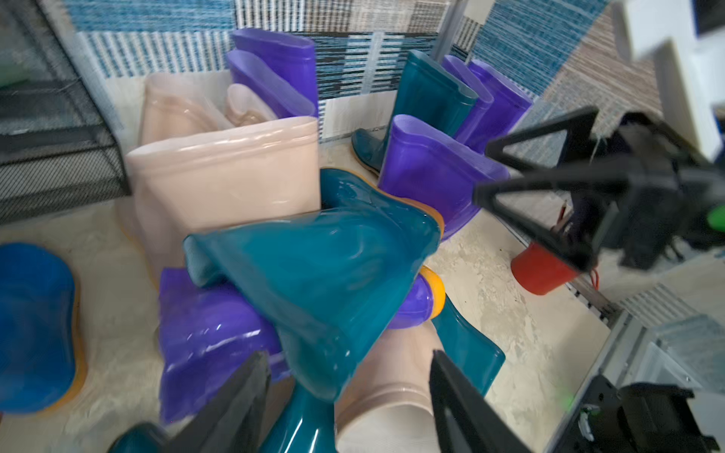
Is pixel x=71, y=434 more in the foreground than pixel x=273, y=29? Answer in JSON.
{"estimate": true}
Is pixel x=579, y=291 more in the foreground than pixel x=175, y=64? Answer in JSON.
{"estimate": false}
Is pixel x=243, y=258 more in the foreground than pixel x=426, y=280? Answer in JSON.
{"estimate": true}
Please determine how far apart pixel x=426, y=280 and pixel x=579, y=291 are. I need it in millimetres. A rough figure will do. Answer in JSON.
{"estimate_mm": 588}
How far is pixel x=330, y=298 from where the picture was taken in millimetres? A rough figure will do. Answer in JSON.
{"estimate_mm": 181}
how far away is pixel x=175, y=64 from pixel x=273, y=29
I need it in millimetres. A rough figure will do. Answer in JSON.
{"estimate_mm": 184}
